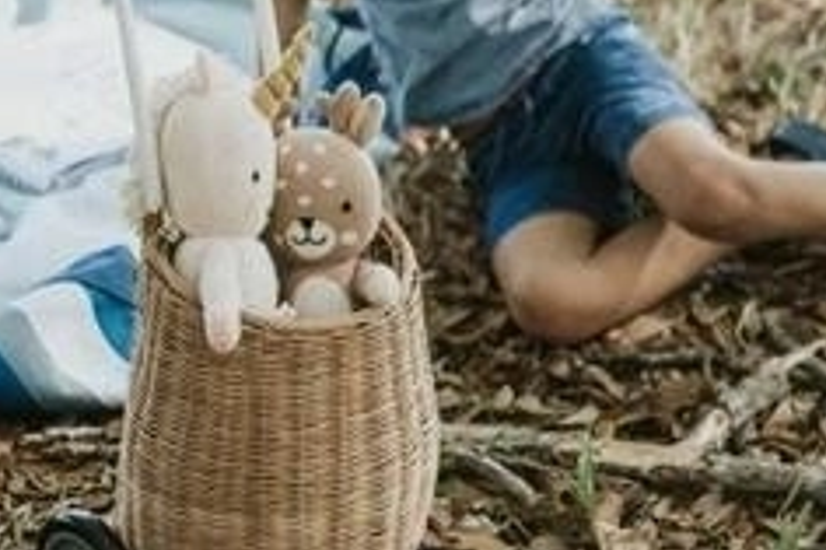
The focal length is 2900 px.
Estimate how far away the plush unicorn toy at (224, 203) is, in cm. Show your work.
Endpoints: (214, 57), (220, 353)
True span ≈ 29.6 cm
Span in pixels = √((220 − 214)² + (353 − 57)²) = 296 px
Distance = focal length × true span / span in pixels = 2900 × 29.6 / 296 = 290.0 cm
